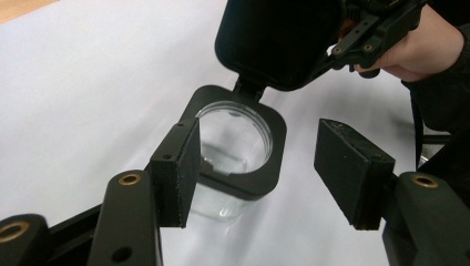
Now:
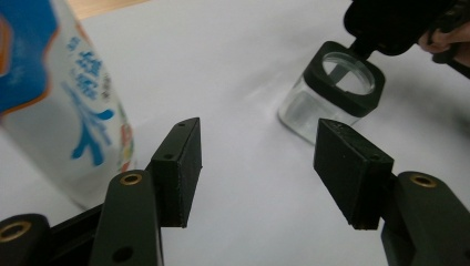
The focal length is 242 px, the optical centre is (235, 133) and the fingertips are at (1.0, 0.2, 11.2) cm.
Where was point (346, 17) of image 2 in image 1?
[217, 47]
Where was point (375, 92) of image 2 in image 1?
[273, 157]
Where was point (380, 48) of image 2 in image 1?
[273, 83]
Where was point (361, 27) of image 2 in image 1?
[242, 59]
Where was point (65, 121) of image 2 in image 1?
out of view
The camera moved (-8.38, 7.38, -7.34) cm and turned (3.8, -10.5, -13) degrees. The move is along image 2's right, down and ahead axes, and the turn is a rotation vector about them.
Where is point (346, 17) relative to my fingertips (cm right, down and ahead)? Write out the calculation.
Same point in image 1: (217, 47)
Lens distortion: small
With the camera's turn undone = (217, 47) rotated by (-3.8, 10.5, 13) degrees = (279, 67)
Disparity in x = 279 − 346 = -67 px
Pixels from centre = 279 − 235 = 44 px
Depth = (focal length × move right − pixels from centre × move ahead) ÷ disparity = (242 × (-8.38) − 44 × (-7.34)) ÷ (-67) = (-2027.96 − (-322.96)) ÷ (-67) = -1705 ÷ (-67) = 25.4 cm
Right of the camera ≈ 11.9 cm
Down from the camera ≈ -12.4 cm
Offset = (right, down, depth) − fingertips = (11.9, -12.4, 25.4) − (1.0, 0.2, 11.2) = (10.9, -12.6, 14.2) cm
Between the fingers? no
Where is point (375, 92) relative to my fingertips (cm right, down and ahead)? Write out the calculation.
Same point in image 1: (273, 157)
Lens distortion: small
With the camera's turn undone = (273, 157) rotated by (-3.8, 10.5, 13) degrees = (312, 188)
Disparity in y = 188 − 92 = 96 px
Pixels from centre = 188 − 133 = 55 px
Depth = (focal length × move down − pixels from centre × move ahead) ÷ disparity = (242 × 7.38 − 55 × (-7.34)) ÷ 96 = (1785.96 − (-403.7)) ÷ 96 = 2189.66 ÷ 96 = 22.8 cm
Right of the camera ≈ 13.4 cm
Down from the camera ≈ -3.9 cm
Offset = (right, down, depth) − fingertips = (13.4, -3.9, 22.8) − (1.0, 0.2, 11.2) = (12.4, -4.1, 11.6) cm
Between the fingers? no
